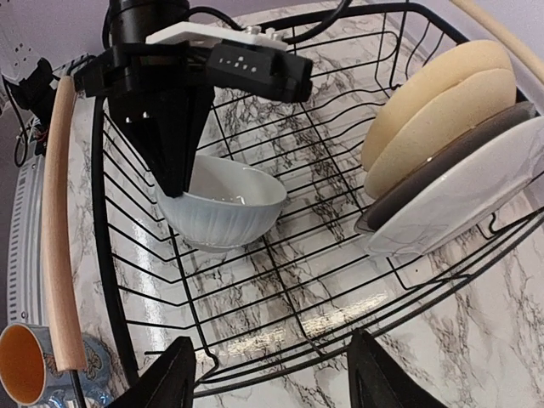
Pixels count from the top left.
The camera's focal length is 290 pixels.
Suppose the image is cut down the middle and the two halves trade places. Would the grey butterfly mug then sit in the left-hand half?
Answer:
no
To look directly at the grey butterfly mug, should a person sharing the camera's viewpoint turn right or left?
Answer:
left
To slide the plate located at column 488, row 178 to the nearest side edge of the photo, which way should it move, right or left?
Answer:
right
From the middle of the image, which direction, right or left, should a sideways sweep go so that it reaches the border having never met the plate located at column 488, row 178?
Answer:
left
